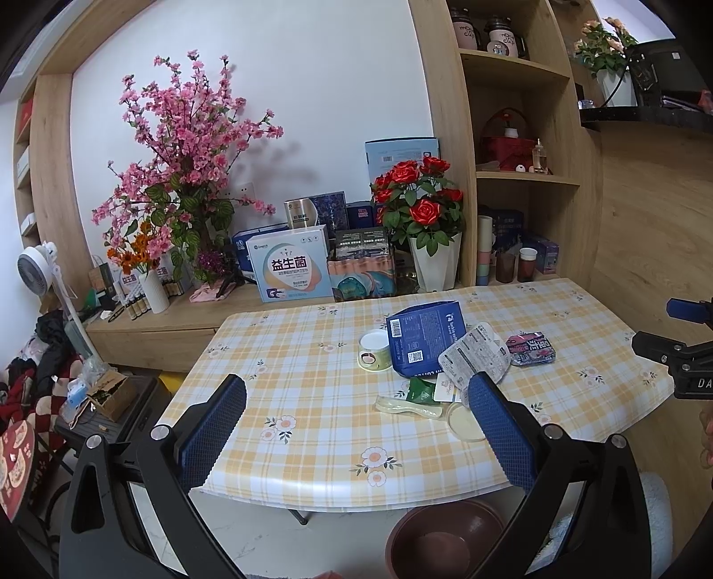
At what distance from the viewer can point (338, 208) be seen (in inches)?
36.30

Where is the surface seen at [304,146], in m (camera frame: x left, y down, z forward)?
(0.200, -0.599, 0.972)

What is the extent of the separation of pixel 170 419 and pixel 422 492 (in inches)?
20.18

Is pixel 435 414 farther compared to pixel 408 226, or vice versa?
pixel 408 226

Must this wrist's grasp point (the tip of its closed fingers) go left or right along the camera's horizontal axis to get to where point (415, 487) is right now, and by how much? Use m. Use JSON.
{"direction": "right", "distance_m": 0.088}

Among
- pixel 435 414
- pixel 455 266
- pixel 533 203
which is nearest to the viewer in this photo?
pixel 435 414

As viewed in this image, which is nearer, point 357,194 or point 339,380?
point 339,380

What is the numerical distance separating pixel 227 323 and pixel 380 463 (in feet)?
2.13

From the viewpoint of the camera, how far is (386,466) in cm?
35.0

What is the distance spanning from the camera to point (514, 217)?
0.96 meters

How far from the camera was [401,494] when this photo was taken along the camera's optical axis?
0.31 metres

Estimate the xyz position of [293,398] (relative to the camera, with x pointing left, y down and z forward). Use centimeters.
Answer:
(11.8, 20.0, 50.2)

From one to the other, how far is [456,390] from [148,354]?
1275 mm

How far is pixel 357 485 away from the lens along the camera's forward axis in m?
0.33

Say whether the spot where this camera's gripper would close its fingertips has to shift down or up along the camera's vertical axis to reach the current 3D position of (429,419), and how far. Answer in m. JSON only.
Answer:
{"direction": "down", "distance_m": 0.173}

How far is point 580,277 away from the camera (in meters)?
0.75

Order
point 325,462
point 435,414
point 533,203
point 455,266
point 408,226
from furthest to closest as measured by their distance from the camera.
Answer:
point 533,203 → point 455,266 → point 408,226 → point 435,414 → point 325,462

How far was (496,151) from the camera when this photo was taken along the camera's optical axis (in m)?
0.80

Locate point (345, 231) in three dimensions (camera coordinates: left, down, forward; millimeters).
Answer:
(33, -230, 957)

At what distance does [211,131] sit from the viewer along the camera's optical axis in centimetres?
73.3

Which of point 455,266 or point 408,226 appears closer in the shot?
point 408,226

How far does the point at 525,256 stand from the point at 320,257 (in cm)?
69.6

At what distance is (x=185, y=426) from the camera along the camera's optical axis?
2.81 inches

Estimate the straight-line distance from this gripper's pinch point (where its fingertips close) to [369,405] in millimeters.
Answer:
374

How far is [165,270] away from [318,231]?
2.854 ft

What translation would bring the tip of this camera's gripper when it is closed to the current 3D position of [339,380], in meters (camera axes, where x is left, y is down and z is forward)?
(0.029, 0.135, 0.404)

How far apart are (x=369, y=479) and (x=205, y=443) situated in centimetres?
34.5
